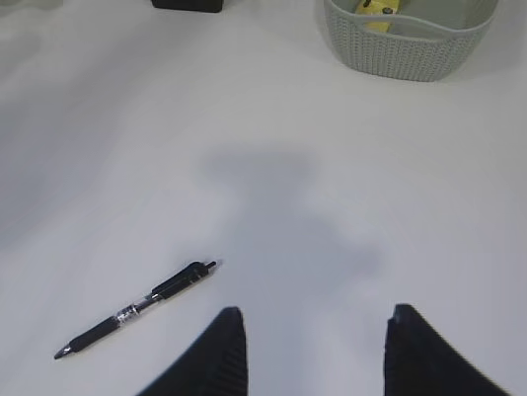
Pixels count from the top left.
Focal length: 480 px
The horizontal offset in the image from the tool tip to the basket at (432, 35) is 105 mm right.
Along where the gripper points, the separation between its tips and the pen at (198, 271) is 264 mm.
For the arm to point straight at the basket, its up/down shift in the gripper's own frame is 45 mm up.
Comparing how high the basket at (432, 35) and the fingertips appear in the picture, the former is higher.
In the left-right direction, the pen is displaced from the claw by 94 mm left.
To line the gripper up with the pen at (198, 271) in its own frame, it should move 94 mm left and 140 mm down.
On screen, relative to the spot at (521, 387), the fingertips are higher.
